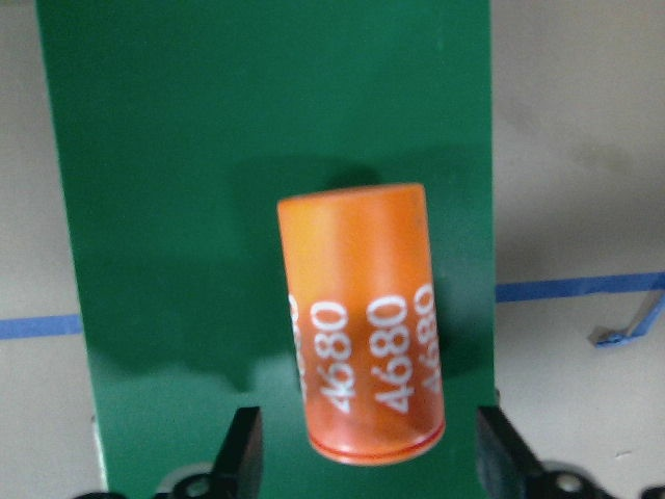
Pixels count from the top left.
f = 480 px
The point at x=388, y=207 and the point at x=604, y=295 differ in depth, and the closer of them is the point at x=388, y=207.
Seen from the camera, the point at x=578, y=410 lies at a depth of 0.270 metres.
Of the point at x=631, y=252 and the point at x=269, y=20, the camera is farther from the point at x=631, y=252.
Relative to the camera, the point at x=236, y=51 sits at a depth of 0.158 metres.
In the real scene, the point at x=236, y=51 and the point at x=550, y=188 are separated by 0.174 metres, point to point.
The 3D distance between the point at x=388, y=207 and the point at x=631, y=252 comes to 0.189 metres.
